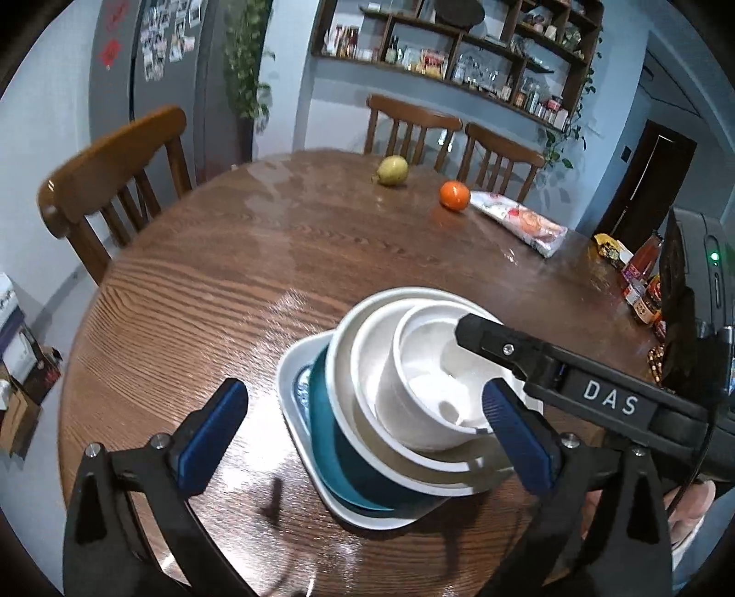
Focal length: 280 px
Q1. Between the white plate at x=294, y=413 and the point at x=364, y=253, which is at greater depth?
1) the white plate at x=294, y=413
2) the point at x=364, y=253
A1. 2)

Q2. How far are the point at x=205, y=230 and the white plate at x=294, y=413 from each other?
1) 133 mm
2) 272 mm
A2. 2)

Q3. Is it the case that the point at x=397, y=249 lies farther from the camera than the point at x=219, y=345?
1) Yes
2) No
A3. 1)

